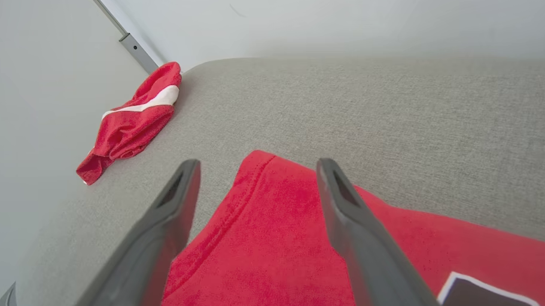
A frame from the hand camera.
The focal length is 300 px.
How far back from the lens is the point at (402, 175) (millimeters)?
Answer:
202 millimeters
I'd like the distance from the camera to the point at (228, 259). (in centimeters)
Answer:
18.9 centimeters
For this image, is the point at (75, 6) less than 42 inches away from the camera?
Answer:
yep
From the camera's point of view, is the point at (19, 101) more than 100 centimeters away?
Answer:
nope
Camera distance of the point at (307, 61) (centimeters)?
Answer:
37.9 centimeters
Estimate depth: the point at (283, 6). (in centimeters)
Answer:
49.5 centimeters
